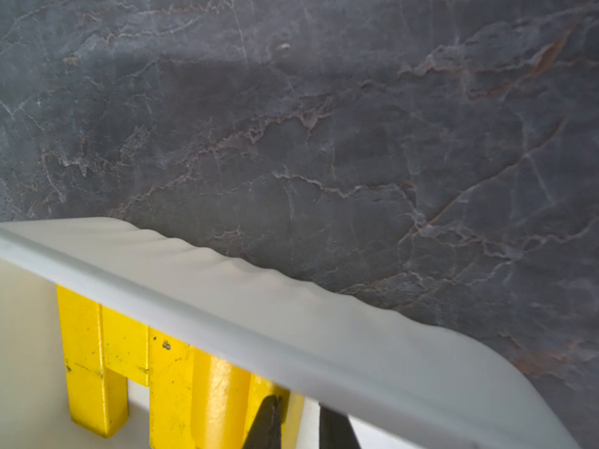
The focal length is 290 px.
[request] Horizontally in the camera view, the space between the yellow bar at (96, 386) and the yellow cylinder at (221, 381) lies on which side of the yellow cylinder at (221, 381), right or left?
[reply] left
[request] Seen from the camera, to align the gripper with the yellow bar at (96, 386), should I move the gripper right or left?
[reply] left
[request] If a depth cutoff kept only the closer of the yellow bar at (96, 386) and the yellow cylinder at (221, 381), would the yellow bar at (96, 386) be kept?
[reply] no
